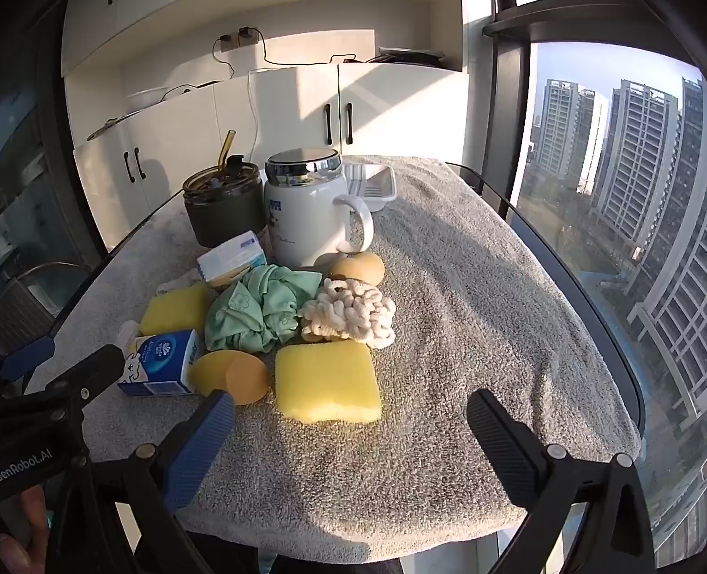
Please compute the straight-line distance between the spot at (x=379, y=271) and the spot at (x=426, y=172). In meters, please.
0.446m
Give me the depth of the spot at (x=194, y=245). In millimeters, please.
363mm
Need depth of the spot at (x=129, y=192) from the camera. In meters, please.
0.819m
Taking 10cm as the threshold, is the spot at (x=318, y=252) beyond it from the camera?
yes
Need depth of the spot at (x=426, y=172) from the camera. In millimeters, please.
603mm
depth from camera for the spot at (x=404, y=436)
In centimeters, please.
16.5cm
